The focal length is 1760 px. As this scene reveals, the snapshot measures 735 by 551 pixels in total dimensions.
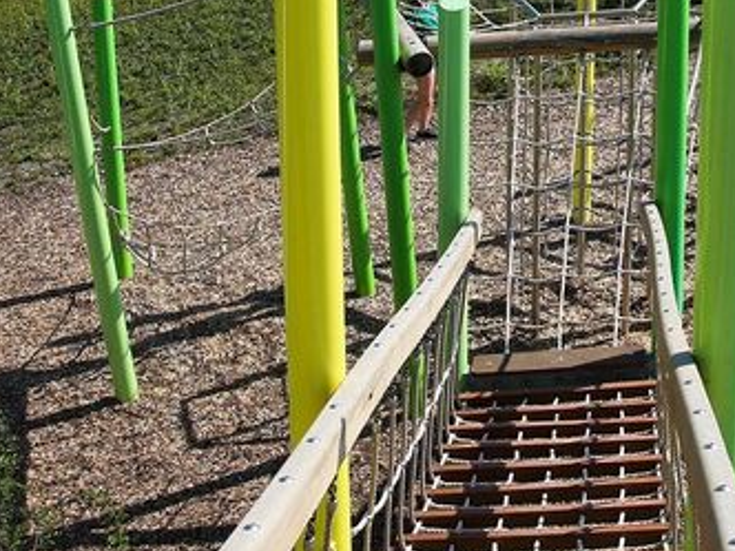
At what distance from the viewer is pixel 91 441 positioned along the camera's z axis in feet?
31.7

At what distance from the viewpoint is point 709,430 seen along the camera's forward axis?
4.04 m

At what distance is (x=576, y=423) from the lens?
7.10 metres

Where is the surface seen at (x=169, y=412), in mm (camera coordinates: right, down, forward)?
(-1052, 732, 9850)

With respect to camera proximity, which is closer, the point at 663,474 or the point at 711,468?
the point at 711,468

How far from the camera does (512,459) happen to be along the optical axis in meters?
6.79

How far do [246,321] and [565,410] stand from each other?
12.9 feet

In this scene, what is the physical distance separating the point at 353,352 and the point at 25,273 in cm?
306

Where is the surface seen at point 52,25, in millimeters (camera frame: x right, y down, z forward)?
(-1596, -1283, 9238)

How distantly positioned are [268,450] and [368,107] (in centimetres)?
555

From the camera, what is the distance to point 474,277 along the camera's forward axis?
1108 cm

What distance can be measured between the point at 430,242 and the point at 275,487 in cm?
790

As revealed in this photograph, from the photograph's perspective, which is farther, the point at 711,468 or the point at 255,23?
the point at 255,23

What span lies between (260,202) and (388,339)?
8.06 m

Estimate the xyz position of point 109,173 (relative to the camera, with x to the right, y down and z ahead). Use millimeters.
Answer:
(-1592, -644, 11318)

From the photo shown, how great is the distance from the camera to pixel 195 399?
32.7 feet

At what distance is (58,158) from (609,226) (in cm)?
616

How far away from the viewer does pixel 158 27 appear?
57.8ft

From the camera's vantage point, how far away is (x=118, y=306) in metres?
9.61

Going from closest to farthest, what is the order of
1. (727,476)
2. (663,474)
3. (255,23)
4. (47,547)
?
(727,476) < (663,474) < (47,547) < (255,23)

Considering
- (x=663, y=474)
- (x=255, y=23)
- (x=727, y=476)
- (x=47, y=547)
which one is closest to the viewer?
(x=727, y=476)

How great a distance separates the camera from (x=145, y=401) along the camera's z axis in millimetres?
10001
